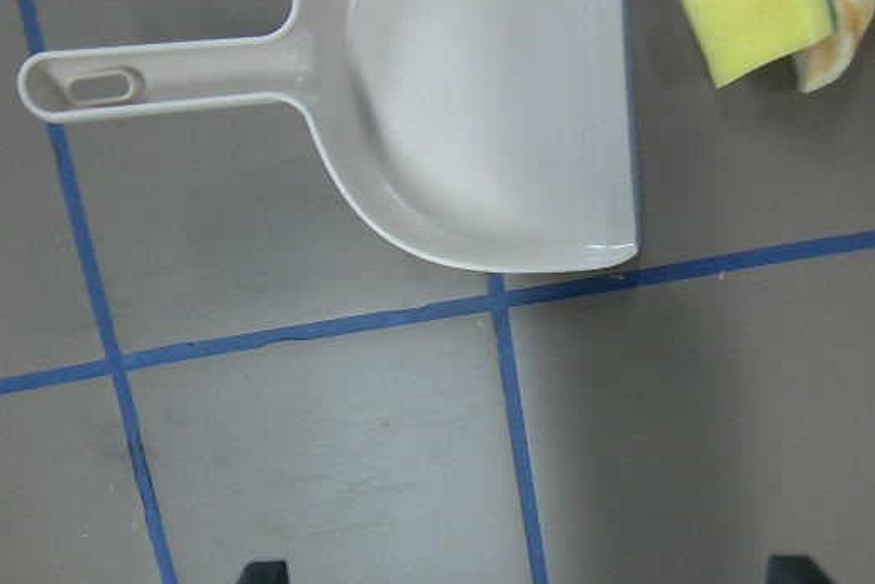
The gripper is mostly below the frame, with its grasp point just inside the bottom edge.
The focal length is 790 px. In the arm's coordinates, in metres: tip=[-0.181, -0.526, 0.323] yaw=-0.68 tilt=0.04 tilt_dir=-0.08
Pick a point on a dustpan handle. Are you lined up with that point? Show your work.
Dustpan handle: at (149, 78)
Going straight down, the gripper lands at: (485, 337)
Gap right in the image ~ -0.165 m
Gap up in the image ~ 0.142 m
Image right, in the arm's axes = (cos(yaw), sin(yaw)) = (cos(-0.68), sin(-0.68)) = (0.778, -0.629)
Image up, in the arm's axes = (-sin(yaw), cos(yaw)) = (0.629, 0.778)
Move = gap right * image right + gap up * image up = -0.165 * (0.778, -0.629) + 0.142 * (0.629, 0.778) = (-0.039, 0.214) m
Target = tip + move = (-0.181, -0.526) + (-0.039, 0.214) = (-0.220, -0.312) m
Distance to move = sqrt((-0.039)**2 + 0.214**2) = 0.218 m
Lined up (within 0.02 m)? 0.218 >= 0.02, so no
